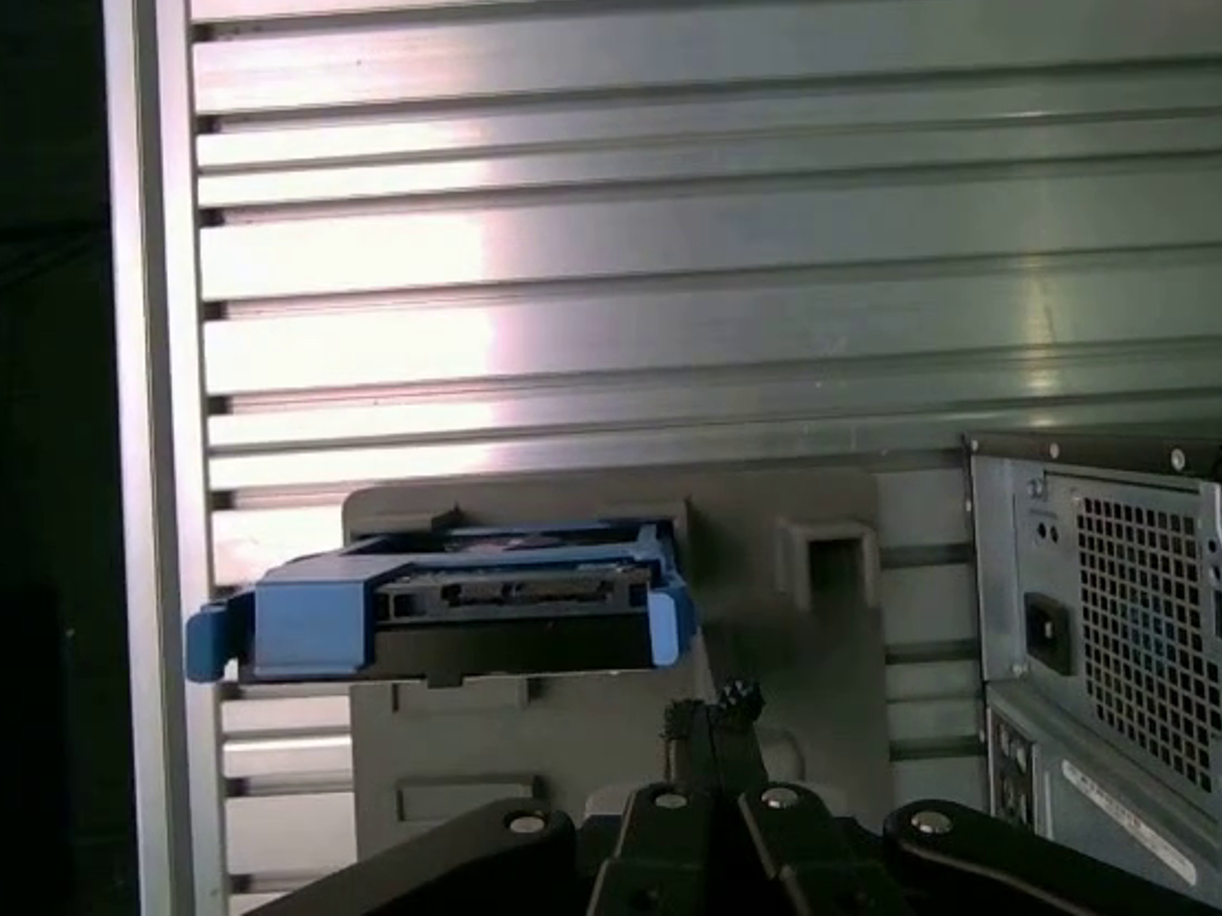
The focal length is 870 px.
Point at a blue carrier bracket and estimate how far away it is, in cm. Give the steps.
Position in the image: (496, 591)
Opposite edges: (196, 613), (686, 591)
Apparent span = sqrt((686 - 196)**2 + (613 - 591)**2) = 490 px
Real span ~ 11.2 cm
Depth = focal length * real span / apparent span = 870 * 11.2 / 490 = 19.9 cm
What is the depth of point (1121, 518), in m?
0.262
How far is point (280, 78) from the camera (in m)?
0.367
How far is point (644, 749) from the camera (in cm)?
34.9
